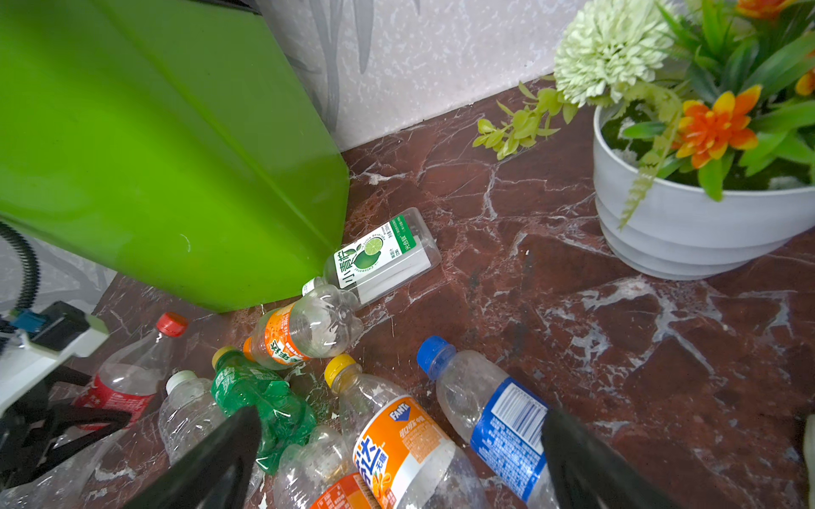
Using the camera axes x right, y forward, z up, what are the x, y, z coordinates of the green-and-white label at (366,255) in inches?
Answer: [-1.3, 12.5, 0.0]
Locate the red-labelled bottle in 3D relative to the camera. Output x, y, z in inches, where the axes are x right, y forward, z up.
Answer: [-12.4, 13.1, -5.5]
